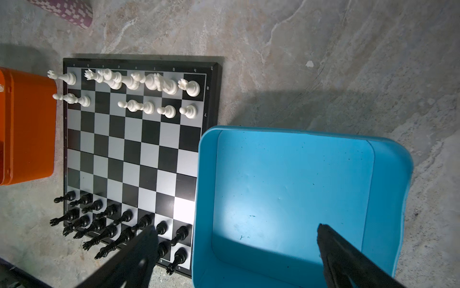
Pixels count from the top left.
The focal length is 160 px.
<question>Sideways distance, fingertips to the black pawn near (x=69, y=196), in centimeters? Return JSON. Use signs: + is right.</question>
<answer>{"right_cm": -28.6}</answer>
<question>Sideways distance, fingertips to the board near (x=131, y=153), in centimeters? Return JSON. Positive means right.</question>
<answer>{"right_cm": -15.6}</answer>
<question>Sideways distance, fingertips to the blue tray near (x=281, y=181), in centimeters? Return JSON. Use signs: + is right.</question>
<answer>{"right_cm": 5.9}</answer>
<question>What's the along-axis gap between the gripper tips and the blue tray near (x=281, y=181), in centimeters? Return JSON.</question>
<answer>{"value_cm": 9.8}</answer>
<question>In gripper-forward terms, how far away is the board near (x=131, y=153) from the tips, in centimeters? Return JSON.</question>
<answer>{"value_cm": 15.1}</answer>
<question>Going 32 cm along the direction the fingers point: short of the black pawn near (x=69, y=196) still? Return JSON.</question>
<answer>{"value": false}</answer>
